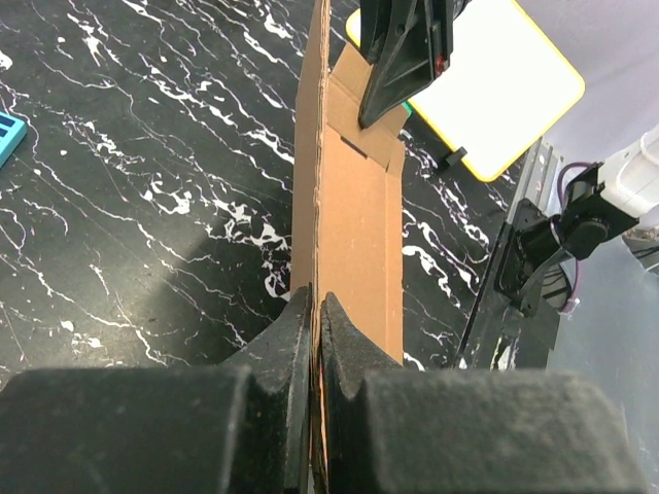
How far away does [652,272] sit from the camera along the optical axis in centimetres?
75.0

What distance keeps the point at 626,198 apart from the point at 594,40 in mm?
334

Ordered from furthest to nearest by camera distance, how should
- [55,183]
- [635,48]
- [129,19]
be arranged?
[635,48] → [129,19] → [55,183]

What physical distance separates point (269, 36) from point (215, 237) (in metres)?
0.301

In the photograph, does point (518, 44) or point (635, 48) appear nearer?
point (518, 44)

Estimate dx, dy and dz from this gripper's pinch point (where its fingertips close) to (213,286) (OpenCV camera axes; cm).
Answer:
(-9.1, 1.3, 19.6)

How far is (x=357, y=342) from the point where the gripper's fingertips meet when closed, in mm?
55

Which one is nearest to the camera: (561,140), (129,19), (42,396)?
(42,396)

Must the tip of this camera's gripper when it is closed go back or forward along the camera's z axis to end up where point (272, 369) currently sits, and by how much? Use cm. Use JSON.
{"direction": "back", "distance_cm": 7.2}

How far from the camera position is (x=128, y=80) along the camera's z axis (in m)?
0.389

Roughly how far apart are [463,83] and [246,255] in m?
0.396

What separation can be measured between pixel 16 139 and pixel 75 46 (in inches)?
4.91

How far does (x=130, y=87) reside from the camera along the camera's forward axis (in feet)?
1.270

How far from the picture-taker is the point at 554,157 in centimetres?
74.7

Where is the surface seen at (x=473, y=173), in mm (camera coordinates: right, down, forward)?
(210, -106, 560)

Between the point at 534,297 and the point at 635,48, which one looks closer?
the point at 534,297

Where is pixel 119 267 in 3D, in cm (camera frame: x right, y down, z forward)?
(-15.9, 1.4, 31.6)

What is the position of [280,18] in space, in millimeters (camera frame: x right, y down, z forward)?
(-56, -311, 538)

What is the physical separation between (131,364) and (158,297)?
54 millimetres

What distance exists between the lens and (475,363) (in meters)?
0.453

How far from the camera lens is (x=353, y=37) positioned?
0.547 meters

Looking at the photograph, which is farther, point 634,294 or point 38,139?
point 634,294

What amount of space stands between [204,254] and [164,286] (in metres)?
0.045

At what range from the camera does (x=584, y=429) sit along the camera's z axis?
3.1 centimetres

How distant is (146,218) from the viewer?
34.2cm

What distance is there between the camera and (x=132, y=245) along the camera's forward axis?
12.90 inches

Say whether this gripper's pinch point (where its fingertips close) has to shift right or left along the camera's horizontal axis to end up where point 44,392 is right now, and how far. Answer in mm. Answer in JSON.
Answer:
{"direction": "left", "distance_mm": 21}
